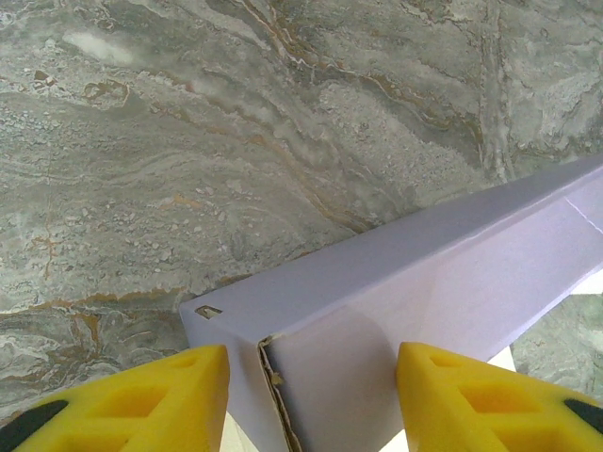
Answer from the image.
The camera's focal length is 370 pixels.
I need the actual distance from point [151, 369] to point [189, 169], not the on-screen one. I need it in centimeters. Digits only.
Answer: 15.6
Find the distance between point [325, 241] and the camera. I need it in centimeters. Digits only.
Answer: 24.9
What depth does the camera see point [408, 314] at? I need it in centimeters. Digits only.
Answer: 9.3
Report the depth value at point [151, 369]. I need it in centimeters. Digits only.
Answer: 7.5
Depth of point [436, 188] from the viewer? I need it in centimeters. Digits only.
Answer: 30.0
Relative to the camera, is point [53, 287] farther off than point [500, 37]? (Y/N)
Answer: N.
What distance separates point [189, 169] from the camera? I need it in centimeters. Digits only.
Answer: 21.5
